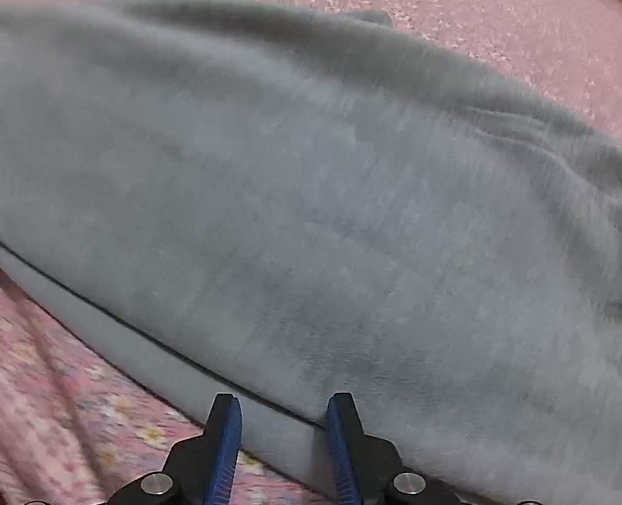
camera-to-point at <323, 139> distance - 173 millimetres
camera-to-point at <154, 108> distance - 183 millimetres
camera-to-point at <486, 273> distance - 147 millimetres
camera-to-point at <398, 170> distance - 167 millimetres
camera-to-point at <89, 276> distance - 146 millimetres
